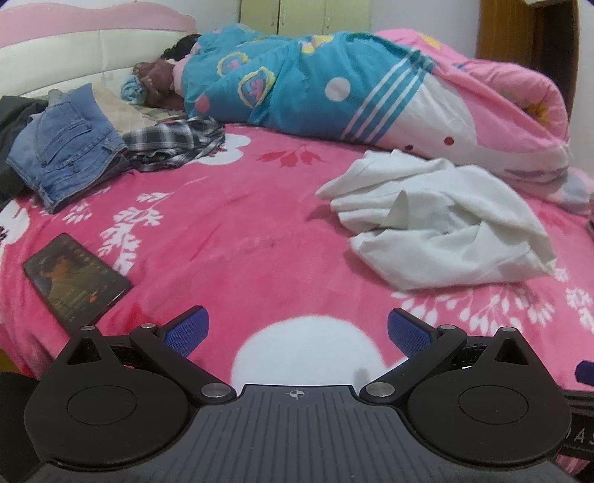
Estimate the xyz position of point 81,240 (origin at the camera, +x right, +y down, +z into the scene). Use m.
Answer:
(-0.246, -0.005, 0.246)

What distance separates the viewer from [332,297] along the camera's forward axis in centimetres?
22.1

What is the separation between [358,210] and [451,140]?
35.2 cm

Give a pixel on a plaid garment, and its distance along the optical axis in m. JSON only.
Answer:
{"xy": [174, 143], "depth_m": 0.463}

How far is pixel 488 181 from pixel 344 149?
1.154ft

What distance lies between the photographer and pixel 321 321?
0.658 ft

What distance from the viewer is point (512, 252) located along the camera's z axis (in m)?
0.22

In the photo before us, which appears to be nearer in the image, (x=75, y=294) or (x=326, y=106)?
(x=75, y=294)

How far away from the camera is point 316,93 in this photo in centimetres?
54.8

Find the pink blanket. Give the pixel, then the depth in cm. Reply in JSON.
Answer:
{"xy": [230, 237], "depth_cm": 27.0}

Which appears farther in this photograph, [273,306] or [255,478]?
[273,306]

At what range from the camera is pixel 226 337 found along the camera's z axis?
0.596ft

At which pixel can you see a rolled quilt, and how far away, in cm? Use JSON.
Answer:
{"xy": [334, 88], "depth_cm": 52.3}

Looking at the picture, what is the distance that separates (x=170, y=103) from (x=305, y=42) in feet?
1.80

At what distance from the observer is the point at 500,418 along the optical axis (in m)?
0.04

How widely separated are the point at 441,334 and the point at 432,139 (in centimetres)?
51.5

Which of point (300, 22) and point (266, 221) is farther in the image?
point (300, 22)

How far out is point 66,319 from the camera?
158mm

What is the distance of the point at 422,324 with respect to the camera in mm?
107

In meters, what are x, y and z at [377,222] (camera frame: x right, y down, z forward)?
(0.083, -0.023, 0.277)
